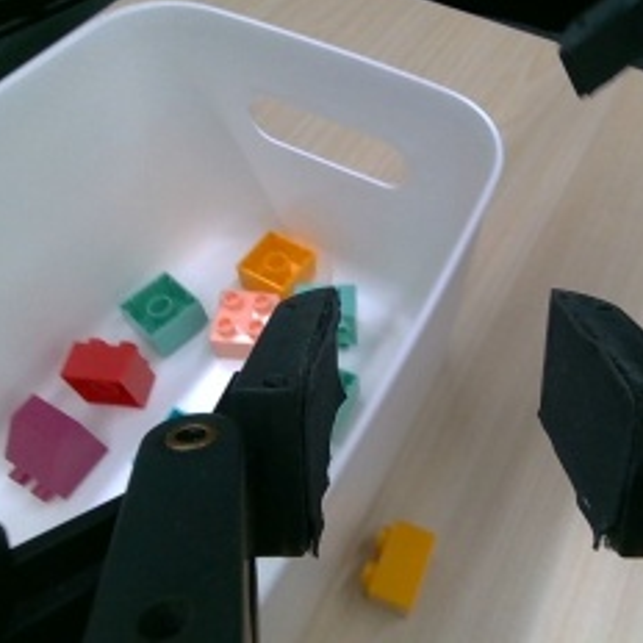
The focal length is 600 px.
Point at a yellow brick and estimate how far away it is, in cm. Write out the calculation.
Position in the image: (400, 564)
Endpoints: (369, 555), (424, 574)
Size in pixels = √((424 − 369)² + (574 − 555)²) = 58 px
Physical size ≈ 2.4 cm
Distance = focal length × physical size / size in pixels = 600 × 2.4 / 58 = 24.8 cm
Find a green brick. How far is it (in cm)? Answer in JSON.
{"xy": [164, 311], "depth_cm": 31.7}
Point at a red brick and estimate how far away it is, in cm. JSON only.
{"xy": [109, 370], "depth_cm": 28.2}
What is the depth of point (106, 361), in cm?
28.5
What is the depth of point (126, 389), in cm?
28.7
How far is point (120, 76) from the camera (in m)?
0.261
